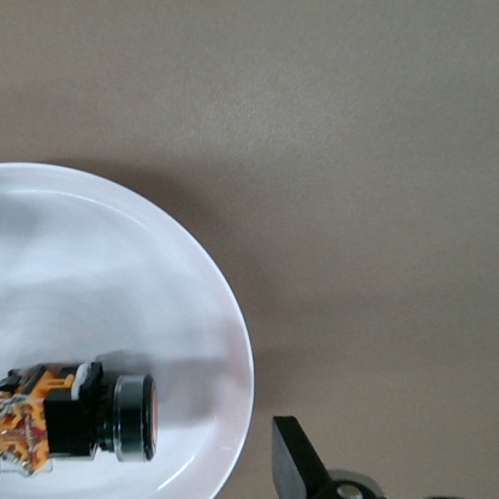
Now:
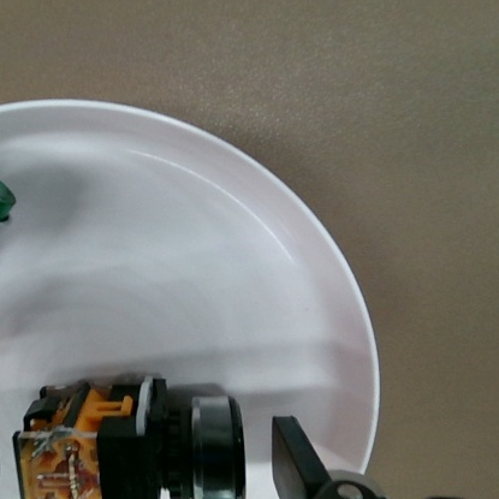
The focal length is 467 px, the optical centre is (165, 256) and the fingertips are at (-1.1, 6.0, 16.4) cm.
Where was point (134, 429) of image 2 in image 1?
[70, 395]
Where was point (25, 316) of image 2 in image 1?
out of view
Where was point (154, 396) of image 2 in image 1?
[90, 374]
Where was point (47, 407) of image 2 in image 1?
[11, 382]
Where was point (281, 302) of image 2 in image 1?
[186, 304]
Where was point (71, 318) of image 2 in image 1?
[31, 316]
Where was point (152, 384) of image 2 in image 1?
[89, 366]
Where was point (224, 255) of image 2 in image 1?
[143, 270]
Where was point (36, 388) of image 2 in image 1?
[6, 370]
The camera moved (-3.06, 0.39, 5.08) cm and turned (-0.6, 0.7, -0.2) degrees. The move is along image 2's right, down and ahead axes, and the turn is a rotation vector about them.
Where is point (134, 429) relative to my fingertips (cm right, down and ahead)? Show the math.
In image 1: (70, 395)
Lens distortion: small
Corrected for the turn = (70, 395) rotated by (0.6, -0.7, 0.2) degrees = (64, 390)
Shift in x = 64 - 134 = -70 px
Pixels from centre = 64 - 165 = -101 px
Depth = (focal length * move right - pixels from centre * move ahead) / shift = (467 * (-3.06) - (-101) * 5.08) / (-70) = (-1429.02 - (-513.08)) / (-70) = -915.94 / (-70) = 13.1 cm
Right of the camera = (x - centre x) * depth / focal length = (134 - 165) * 13.1 / 467 = -0.9 cm
Down from the camera = (y - centre y) * depth / focal length = (429 - 256) * 13.1 / 467 = 4.9 cm
Offset = (right, down, depth) - fingertips = (-0.9, 4.9, 13.1) - (-1.1, 6.0, 16.4) = (0.2, -1.1, -3.3) cm
Would the fingertips close on that exact spot? maybe
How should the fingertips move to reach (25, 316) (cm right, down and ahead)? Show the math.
In image 1: out of view, so can't triangulate
Depth by eye: about 15.4 cm
Right of the camera = (x - centre x) * depth / focal length = (25 - 165) * 15.4 / 467 = -4.6 cm
Down from the camera = (y - centre y) * depth / focal length = (316 - 256) * 15.4 / 467 = 2.0 cm
Offset = (right, down, depth) - fingertips = (-4.6, 2.0, 15.4) - (-1.1, 6.0, 16.4) = (-3.5, -4.0, -1.0) cm
Would the fingertips close on that exact spot? no
